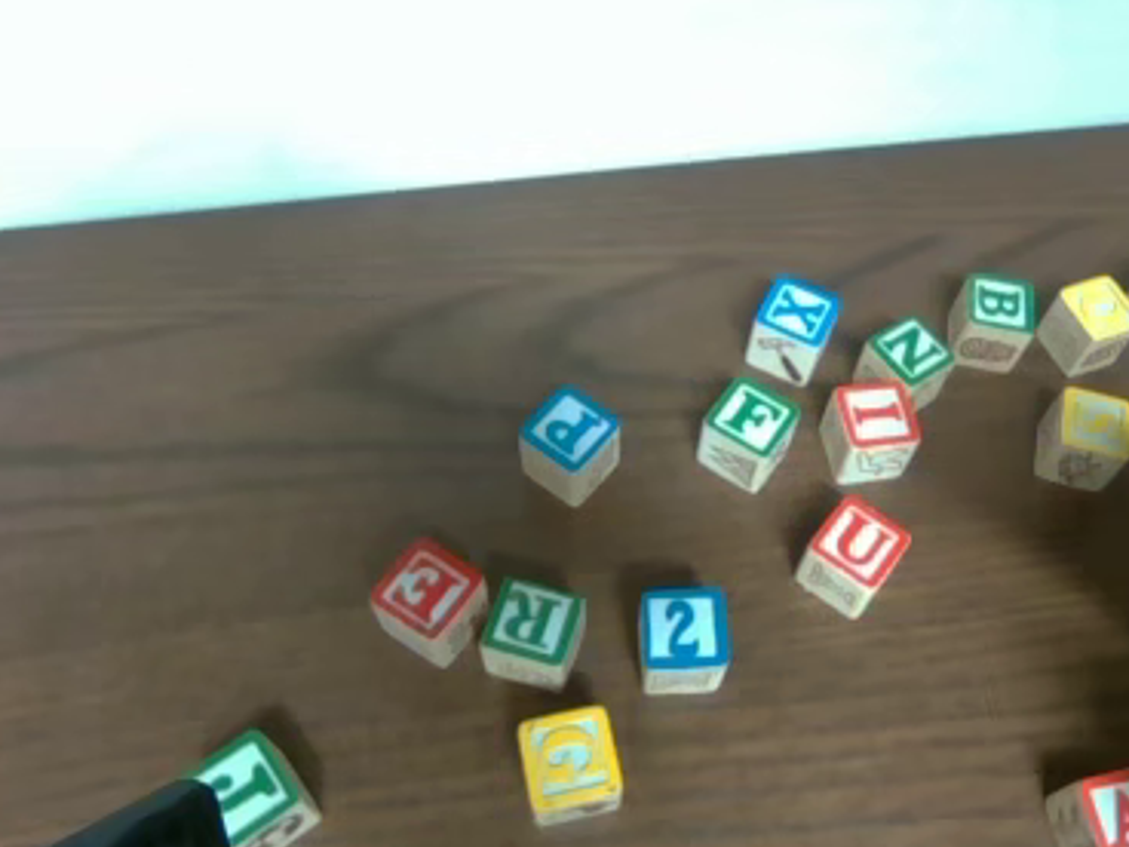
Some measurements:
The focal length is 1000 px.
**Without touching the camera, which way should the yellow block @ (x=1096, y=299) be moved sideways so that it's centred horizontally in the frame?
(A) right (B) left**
(B) left

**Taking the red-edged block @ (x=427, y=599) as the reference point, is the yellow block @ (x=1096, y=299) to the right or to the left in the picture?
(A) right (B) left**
(A) right

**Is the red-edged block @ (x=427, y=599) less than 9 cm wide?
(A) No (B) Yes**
(B) Yes

